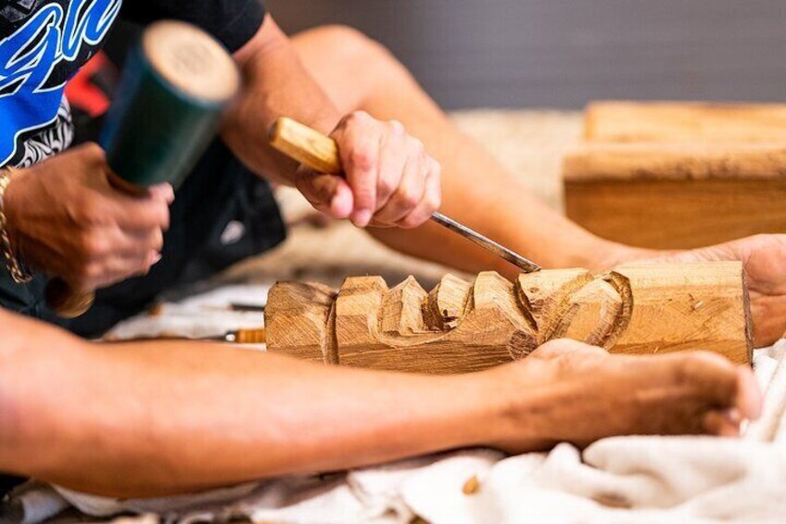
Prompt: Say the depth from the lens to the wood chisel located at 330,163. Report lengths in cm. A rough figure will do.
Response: 148 centimetres.

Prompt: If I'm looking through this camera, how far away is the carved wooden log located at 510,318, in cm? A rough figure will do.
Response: 150 centimetres.

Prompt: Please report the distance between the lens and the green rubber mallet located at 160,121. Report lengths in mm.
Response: 1262 millimetres.

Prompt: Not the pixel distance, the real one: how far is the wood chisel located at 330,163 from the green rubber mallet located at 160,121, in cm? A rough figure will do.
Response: 25 centimetres.

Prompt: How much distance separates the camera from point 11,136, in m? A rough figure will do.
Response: 1.65 metres.

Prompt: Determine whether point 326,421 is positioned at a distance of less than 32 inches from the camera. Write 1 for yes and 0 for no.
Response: 0

